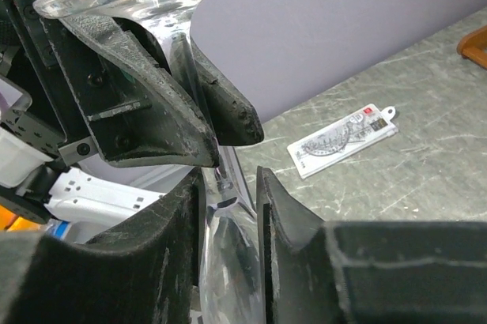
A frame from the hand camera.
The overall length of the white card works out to 19.2 cm.
